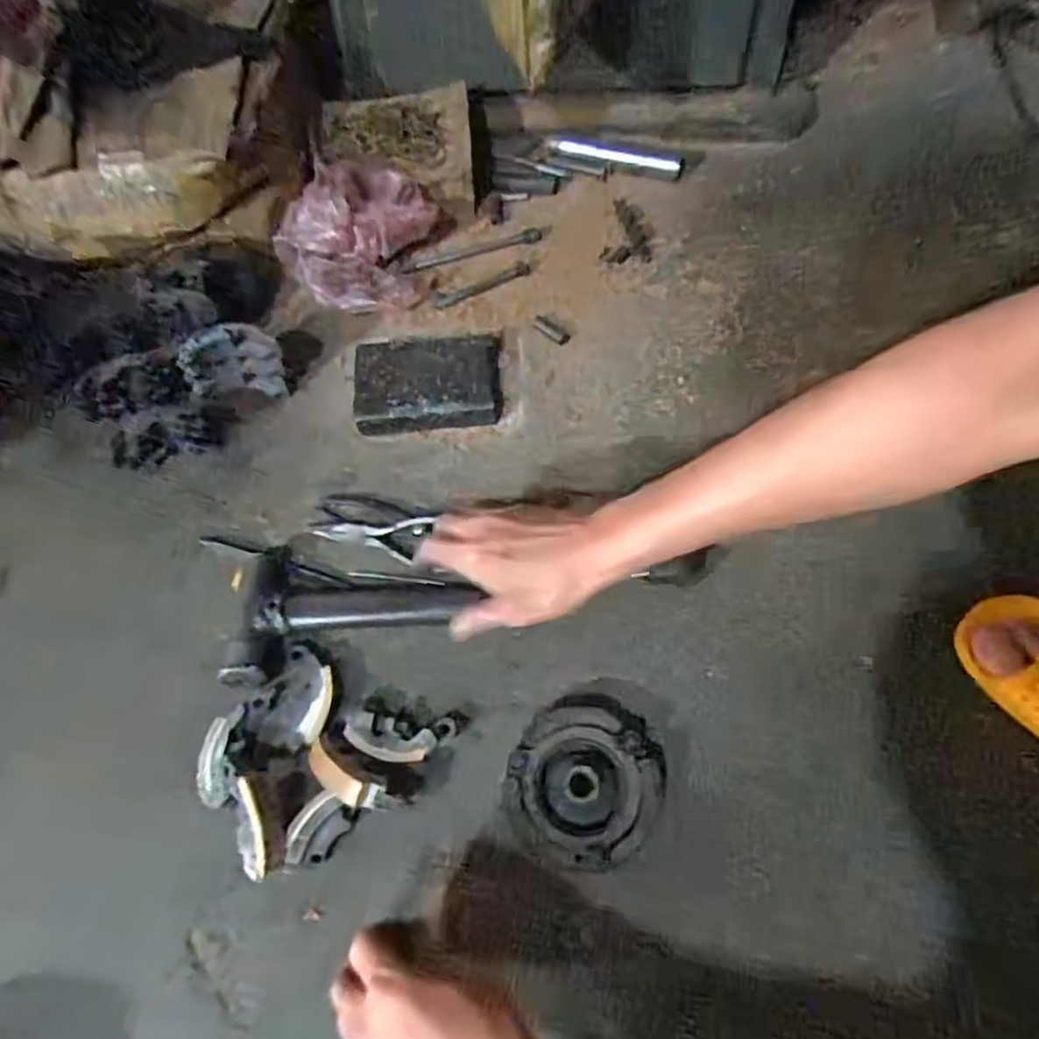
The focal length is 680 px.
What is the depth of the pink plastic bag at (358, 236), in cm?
69.0
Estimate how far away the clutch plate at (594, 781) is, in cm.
45.6
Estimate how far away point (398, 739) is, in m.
0.462
